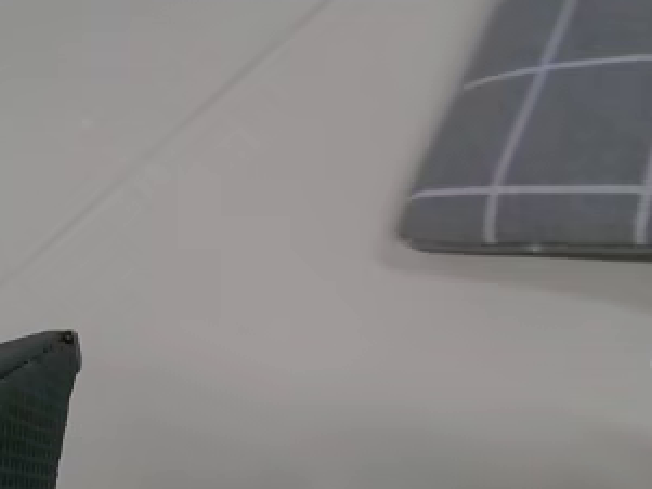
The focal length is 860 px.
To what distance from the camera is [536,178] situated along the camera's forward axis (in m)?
0.20

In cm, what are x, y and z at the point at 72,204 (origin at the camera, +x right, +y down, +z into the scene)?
(-8.5, -1.3, 28.6)

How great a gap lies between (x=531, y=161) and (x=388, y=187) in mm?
42

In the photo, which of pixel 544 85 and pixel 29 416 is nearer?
pixel 29 416

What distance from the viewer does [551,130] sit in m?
0.20

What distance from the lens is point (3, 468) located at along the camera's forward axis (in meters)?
0.07

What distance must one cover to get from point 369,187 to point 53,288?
0.10m

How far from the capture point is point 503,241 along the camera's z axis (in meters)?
0.20

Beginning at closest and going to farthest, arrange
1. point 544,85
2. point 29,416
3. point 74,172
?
point 29,416, point 544,85, point 74,172

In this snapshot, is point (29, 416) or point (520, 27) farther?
point (520, 27)

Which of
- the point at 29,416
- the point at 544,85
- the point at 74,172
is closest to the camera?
the point at 29,416

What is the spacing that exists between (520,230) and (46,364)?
0.425 ft

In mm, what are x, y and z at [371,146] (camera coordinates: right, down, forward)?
(13, -28, 247)

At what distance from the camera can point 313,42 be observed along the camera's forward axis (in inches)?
12.19

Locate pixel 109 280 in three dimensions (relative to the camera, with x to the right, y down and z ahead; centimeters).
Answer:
(-6.2, 1.1, 24.4)

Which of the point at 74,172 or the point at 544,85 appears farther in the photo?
the point at 74,172

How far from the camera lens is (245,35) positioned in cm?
33.7

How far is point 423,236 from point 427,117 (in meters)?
0.05

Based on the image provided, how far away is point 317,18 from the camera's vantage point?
0.32m

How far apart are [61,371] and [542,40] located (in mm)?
177

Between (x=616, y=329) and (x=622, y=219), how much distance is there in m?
0.03

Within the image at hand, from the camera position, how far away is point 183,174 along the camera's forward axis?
27.4 cm

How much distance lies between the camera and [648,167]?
0.18 m
